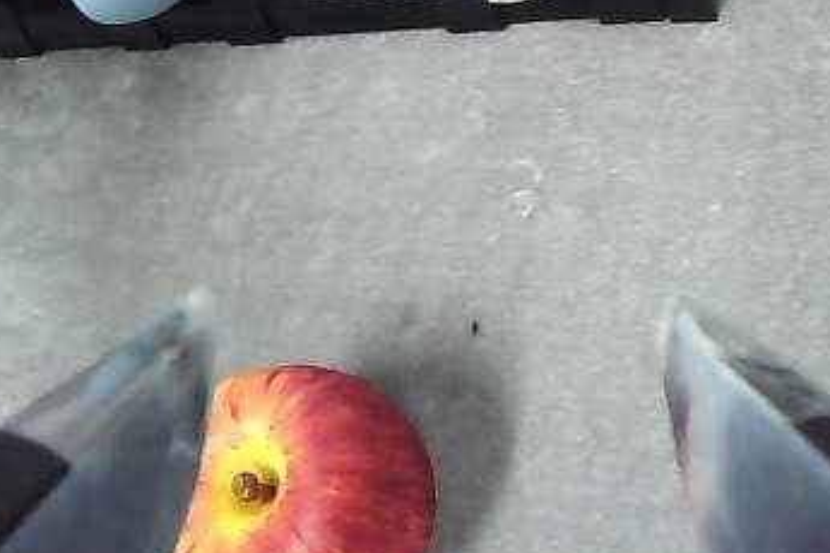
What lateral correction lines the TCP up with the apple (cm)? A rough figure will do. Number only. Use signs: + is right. -3
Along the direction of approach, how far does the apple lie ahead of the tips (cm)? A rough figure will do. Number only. 10
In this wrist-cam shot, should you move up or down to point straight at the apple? down
